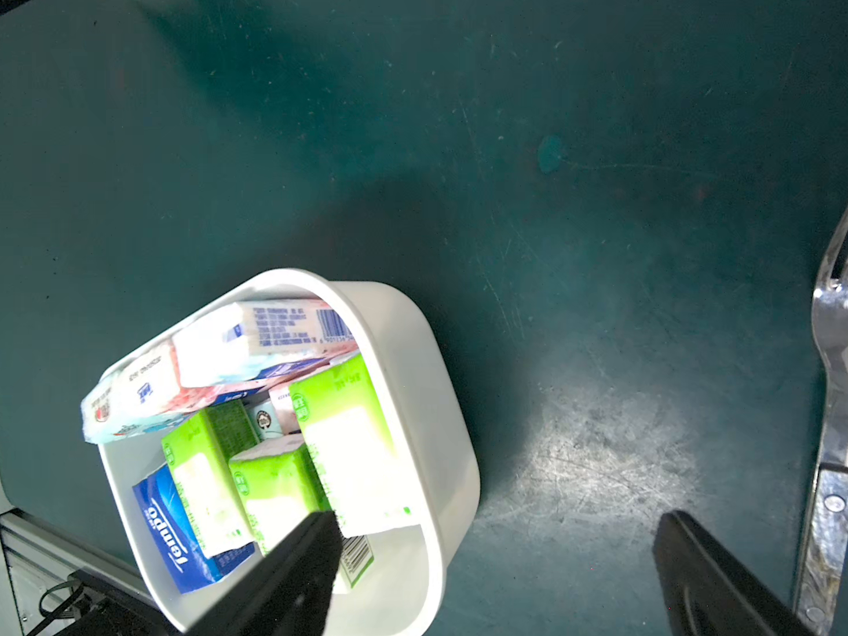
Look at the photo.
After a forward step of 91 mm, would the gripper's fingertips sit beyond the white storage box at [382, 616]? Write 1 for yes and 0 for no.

1

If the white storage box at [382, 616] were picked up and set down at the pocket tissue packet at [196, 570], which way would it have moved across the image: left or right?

left

